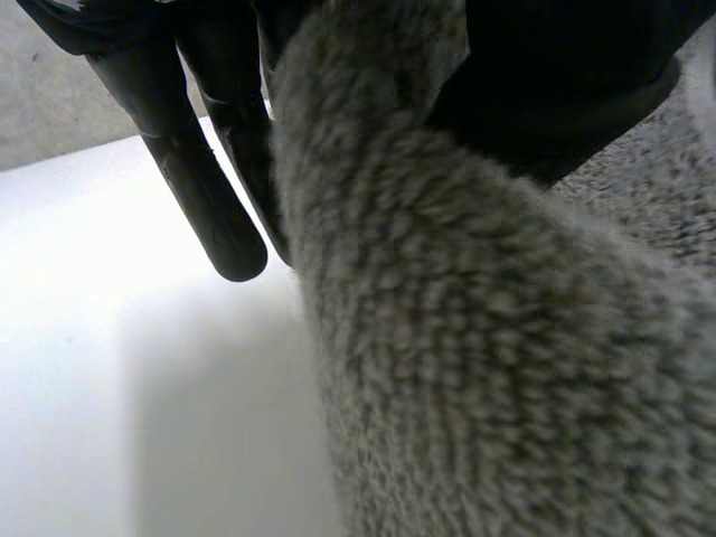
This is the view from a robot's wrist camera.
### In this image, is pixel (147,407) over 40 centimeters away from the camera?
no

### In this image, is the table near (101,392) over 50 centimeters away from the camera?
no

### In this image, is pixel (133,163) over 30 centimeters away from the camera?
yes

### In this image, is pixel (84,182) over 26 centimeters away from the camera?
yes

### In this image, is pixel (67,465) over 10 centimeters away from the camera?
yes

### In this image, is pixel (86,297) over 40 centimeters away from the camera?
no

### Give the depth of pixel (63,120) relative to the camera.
~49.3 centimeters

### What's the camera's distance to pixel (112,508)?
~18.1 centimeters

